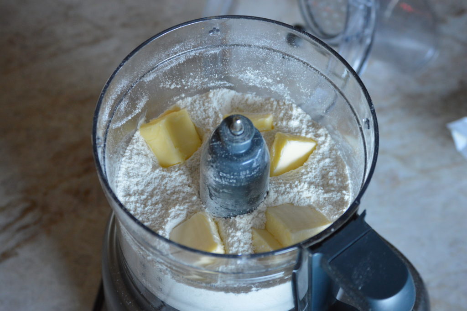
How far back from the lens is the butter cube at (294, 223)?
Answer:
50.9 cm
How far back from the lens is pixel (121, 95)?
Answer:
56.6 cm
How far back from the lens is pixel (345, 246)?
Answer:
46.5 cm
